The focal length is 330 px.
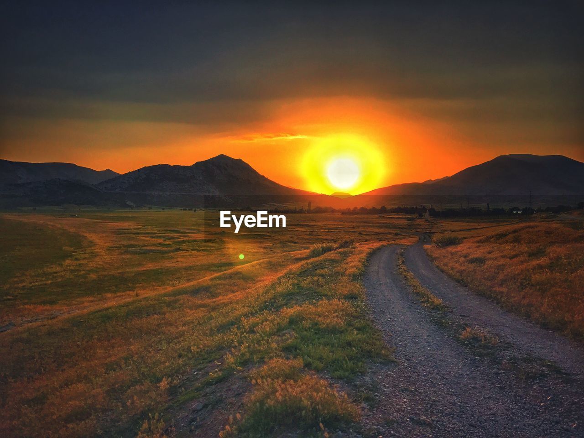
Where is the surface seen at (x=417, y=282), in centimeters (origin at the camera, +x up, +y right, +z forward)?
(-498, 990, 2564)

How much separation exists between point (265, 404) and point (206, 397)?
347 cm

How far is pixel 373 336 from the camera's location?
13.3 meters

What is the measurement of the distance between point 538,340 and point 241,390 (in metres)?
11.3

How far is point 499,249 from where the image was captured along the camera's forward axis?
33875mm

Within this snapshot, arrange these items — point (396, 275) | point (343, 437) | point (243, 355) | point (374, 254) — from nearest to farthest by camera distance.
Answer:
1. point (343, 437)
2. point (243, 355)
3. point (396, 275)
4. point (374, 254)

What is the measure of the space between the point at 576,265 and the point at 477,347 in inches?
557

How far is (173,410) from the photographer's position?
10.9 m

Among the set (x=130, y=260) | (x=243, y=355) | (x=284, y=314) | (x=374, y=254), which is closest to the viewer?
(x=243, y=355)

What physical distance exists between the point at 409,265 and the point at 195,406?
29.7 m

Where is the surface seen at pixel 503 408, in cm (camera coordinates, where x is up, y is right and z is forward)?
(-480, 535, 823)

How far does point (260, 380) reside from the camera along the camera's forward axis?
387 inches

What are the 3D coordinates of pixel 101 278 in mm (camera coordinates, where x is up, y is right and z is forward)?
(-8050, -25618, 43656)

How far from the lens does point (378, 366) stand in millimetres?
10703

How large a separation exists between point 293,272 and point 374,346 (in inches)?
870

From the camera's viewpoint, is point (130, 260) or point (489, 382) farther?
point (130, 260)

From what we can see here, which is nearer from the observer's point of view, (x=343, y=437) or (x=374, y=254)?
(x=343, y=437)

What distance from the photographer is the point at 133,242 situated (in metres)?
75.8

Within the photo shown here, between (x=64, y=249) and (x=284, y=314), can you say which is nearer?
(x=284, y=314)

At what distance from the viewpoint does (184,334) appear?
66.8 ft

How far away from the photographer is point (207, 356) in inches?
583

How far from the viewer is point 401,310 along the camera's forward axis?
17.7 meters

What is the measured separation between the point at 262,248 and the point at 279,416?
64146 mm
